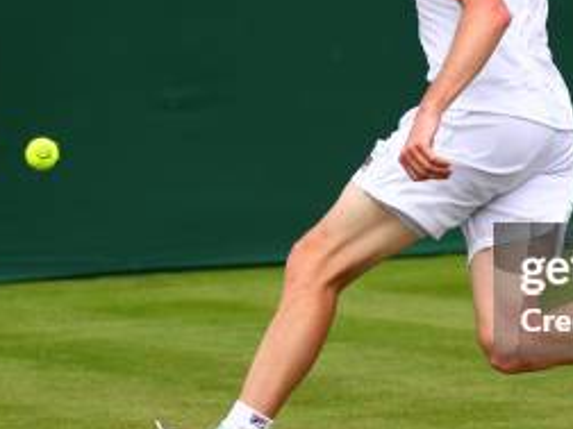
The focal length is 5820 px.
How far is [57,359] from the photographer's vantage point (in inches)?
757

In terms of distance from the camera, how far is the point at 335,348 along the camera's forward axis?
64.1 ft

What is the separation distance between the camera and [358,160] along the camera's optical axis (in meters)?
24.5

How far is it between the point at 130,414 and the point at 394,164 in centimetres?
360

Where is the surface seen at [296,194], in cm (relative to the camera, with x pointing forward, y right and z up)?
(2432, 4, 9)

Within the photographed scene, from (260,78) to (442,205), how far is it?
10533 millimetres

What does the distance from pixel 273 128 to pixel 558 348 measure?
10.5m

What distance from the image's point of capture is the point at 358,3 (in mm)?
24410

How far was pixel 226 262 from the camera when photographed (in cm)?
2407

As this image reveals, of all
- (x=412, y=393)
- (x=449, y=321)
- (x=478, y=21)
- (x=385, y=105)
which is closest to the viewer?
(x=478, y=21)

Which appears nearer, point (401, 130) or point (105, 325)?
point (401, 130)

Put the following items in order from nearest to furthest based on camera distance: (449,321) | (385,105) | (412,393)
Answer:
(412,393), (449,321), (385,105)

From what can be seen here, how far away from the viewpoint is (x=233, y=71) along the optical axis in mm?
23859

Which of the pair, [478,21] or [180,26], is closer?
[478,21]

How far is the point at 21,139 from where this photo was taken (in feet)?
75.7

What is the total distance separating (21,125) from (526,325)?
31.7 ft

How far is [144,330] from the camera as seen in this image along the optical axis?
20688 millimetres

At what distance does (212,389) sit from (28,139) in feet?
17.4

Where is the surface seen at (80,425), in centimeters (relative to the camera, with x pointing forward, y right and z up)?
(1643, -58, -60)

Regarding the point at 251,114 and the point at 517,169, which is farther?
the point at 251,114

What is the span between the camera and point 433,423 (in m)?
16.4

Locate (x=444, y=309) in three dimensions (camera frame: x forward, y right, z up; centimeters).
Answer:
(2152, 58, -35)

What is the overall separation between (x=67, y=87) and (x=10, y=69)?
313mm
